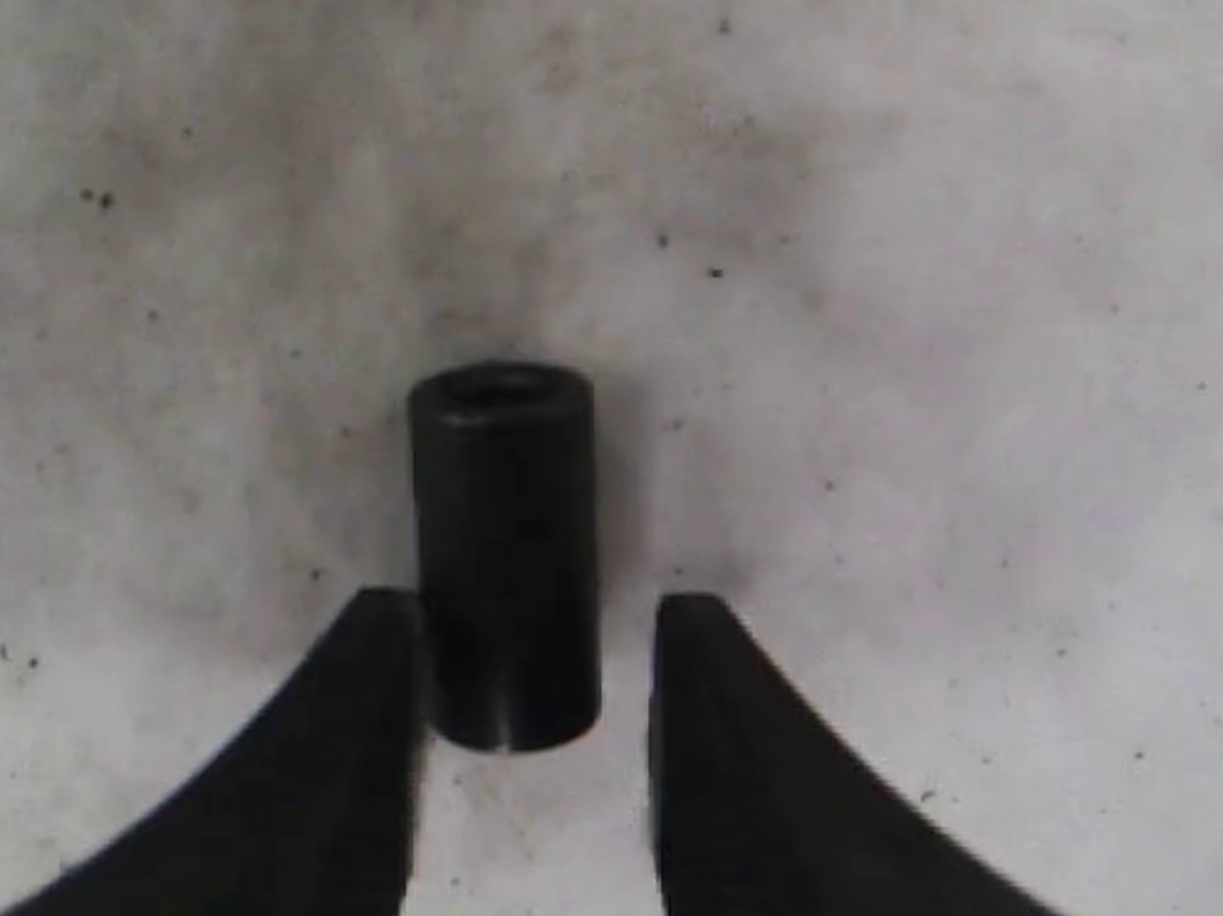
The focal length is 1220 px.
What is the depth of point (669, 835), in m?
0.11
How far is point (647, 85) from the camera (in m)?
0.12
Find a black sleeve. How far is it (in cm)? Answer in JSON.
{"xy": [508, 558], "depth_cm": 11.2}
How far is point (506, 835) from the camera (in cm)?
13.6
